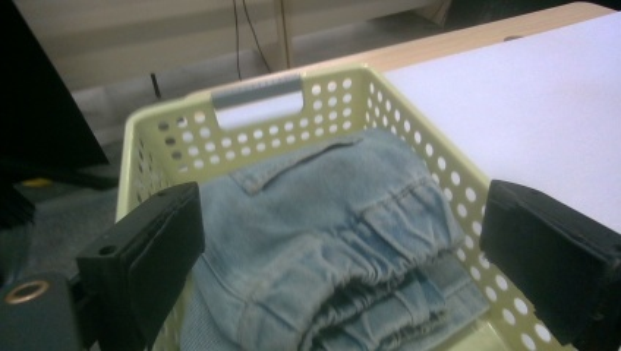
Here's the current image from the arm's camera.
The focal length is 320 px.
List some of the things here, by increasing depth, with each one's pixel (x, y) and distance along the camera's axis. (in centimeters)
- blue denim garment: [302, 243], 19.4 cm
- green plastic laundry basket: [167, 144], 27.3 cm

